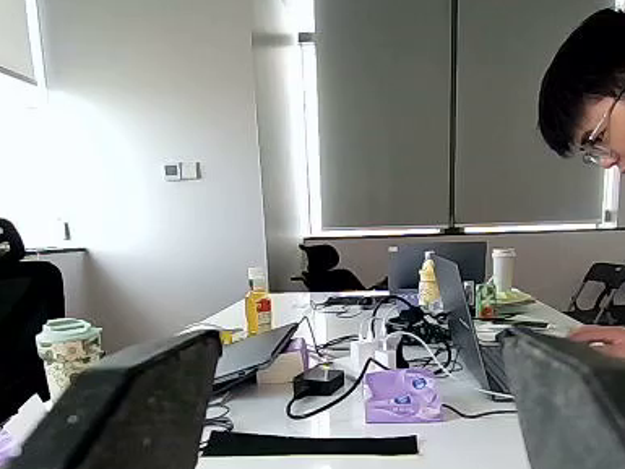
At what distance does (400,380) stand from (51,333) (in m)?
0.54

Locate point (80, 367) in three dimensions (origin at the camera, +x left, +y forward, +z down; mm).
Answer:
(360, 800, 211)

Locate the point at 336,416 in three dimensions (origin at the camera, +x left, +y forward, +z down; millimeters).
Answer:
(-36, 738, 283)

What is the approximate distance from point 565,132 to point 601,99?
68mm

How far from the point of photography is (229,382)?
88.5cm

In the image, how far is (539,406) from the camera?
77 mm

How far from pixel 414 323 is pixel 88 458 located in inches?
35.19

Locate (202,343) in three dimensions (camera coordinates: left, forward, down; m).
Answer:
(0.021, 0.097, 0.021)

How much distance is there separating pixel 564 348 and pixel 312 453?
1.992ft

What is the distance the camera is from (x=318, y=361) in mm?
1031

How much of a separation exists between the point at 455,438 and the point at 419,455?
0.07 m

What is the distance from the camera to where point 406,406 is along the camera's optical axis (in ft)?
2.29

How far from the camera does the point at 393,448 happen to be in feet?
2.00

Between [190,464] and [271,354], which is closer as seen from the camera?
[190,464]

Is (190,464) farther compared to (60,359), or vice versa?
(60,359)

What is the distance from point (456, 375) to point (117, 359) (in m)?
0.89

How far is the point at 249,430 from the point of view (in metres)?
0.70

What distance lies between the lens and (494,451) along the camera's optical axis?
58.4 cm

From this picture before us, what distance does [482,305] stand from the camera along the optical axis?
1.44m

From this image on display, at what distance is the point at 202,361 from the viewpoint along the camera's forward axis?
96 mm
